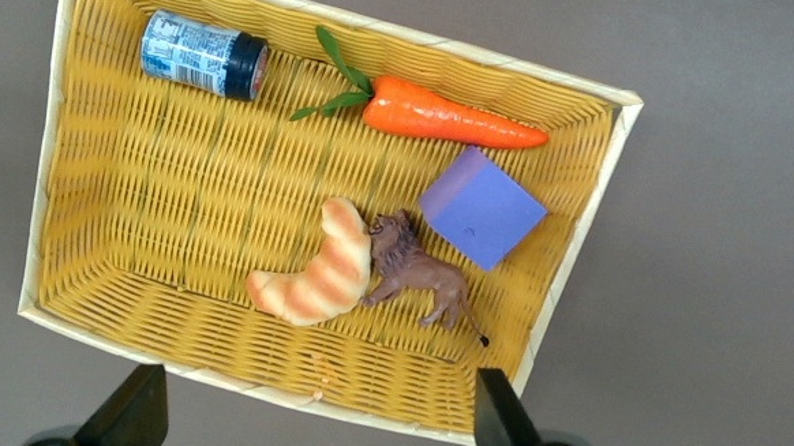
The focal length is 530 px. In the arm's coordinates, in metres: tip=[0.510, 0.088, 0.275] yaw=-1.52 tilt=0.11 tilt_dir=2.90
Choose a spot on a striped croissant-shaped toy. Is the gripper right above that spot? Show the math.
Striped croissant-shaped toy: at (328, 288)
Where the gripper would land: (354, 188)
Error right in the image ≈ -0.021 m
Error up in the image ≈ -0.072 m
Image right, in the arm's axes = (cos(yaw), sin(yaw)) = (cos(-1.52), sin(-1.52)) = (0.051, -0.999)
Image up, in the arm's axes = (-sin(yaw), cos(yaw)) = (0.999, 0.051)
Move = error right * image right + error up * image up = -0.021 * (0.051, -0.999) + (-0.072) * (0.999, 0.051) = (-0.073, 0.017) m
Goal = tip + move = (0.510, 0.088) + (-0.073, 0.017) = (0.437, 0.105) m
Distance to move = sqrt((-0.073)^2 + 0.017^2) = 0.075 m
Lined up (within 0.02 m)? 0.075 >= 0.02, so no
